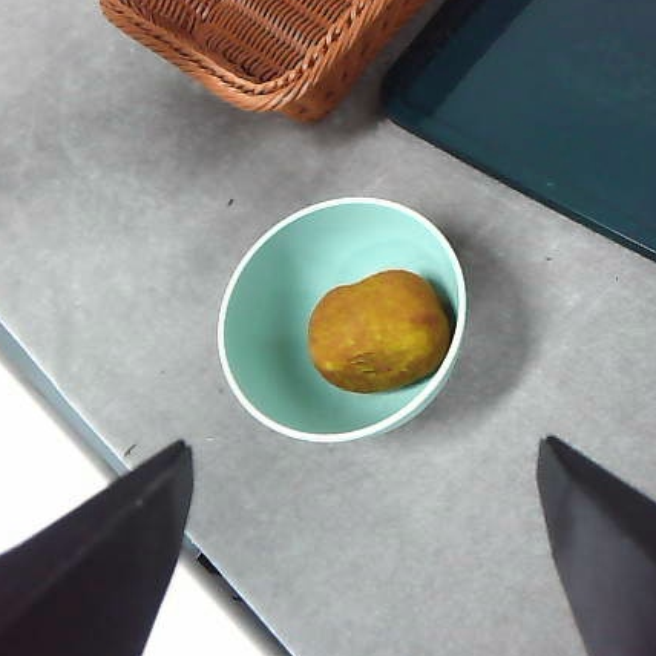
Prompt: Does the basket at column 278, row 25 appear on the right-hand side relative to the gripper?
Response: no

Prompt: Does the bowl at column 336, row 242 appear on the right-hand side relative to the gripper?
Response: no

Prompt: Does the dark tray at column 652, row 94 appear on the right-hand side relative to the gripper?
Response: yes

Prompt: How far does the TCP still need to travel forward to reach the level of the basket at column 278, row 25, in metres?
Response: 0.39 metres

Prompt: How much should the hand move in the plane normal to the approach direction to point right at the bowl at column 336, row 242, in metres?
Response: 0.01 metres left; 0.03 metres down

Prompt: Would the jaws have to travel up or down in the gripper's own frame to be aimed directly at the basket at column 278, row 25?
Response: up

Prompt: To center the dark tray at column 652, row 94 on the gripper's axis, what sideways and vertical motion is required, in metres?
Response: 0.15 metres right; 0.04 metres up

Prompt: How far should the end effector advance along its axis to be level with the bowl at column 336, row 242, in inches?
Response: 10 inches

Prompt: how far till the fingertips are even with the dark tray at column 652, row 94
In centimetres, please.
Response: 28 centimetres

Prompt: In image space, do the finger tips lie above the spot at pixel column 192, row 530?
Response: yes

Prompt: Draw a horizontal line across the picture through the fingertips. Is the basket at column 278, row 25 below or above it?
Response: above

